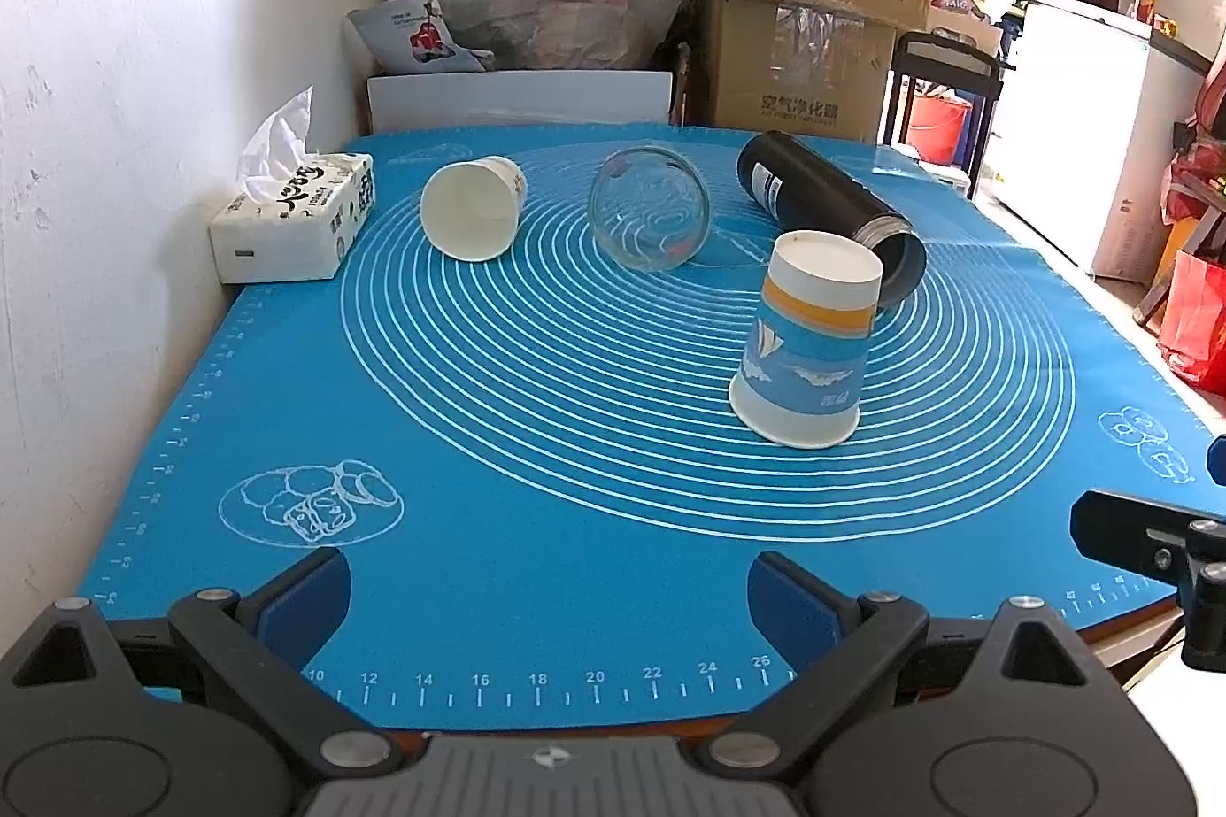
Camera directions only: what left/right, up/down and forward/back move takes the white box at column 505, row 96 to the tissue box at column 298, row 235? [cm] Roughly is fine.
Answer:
left 11 centimetres; down 25 centimetres; back 31 centimetres
Is the white paper cup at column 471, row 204 more than 20 centimetres in width?
Answer:
no
Getting the black cylindrical bottle to the white paper cup means moving it which way on screen, right or left?
Answer:
left
Toward the white paper cup: does the white box at column 505, row 96 go closer to the camera or farther from the camera?
Answer:
closer
To get to the white box at column 505, row 96, which way along the depth axis does the black cylindrical bottle move, closer to the camera or farther from it?
Answer:
farther
